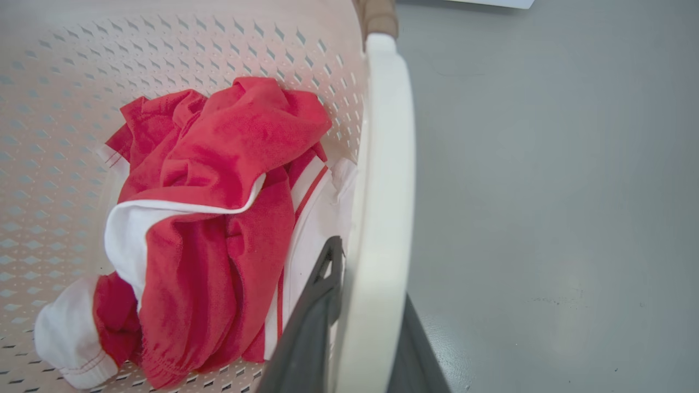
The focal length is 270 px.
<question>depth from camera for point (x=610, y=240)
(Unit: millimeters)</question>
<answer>194 mm.</answer>
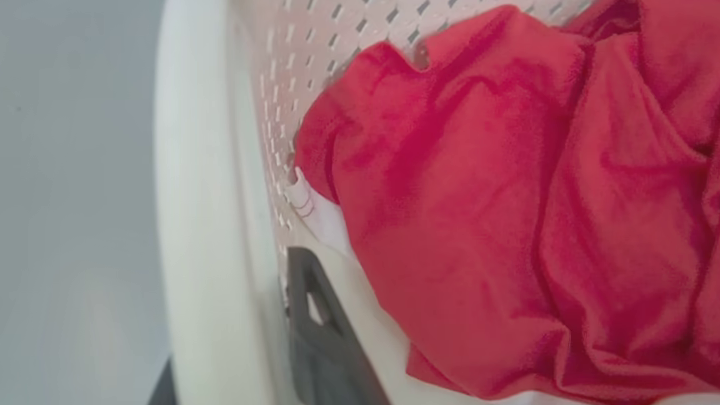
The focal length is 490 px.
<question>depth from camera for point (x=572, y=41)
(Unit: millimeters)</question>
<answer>201 mm.</answer>
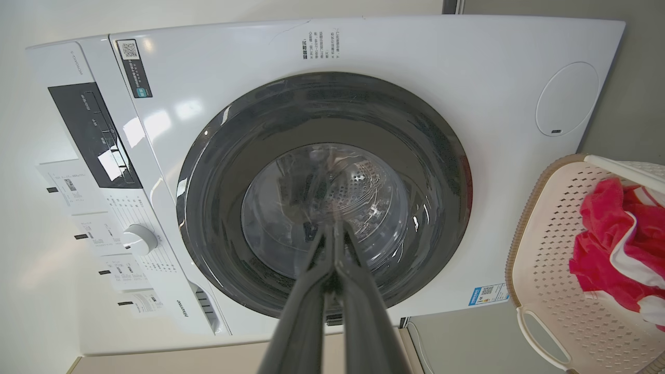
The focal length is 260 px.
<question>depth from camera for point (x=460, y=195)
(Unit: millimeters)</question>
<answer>440 mm.</answer>
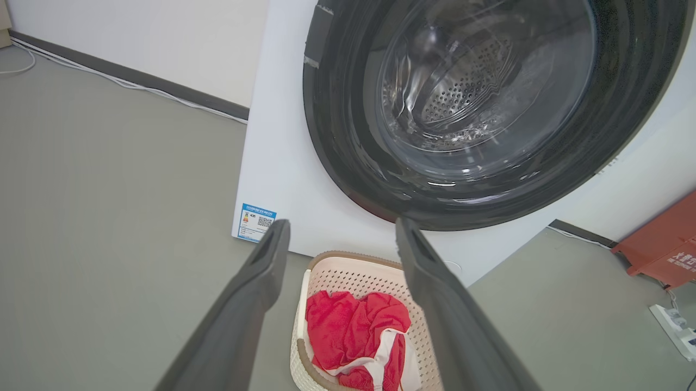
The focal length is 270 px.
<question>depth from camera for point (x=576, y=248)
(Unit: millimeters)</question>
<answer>1416 mm.</answer>
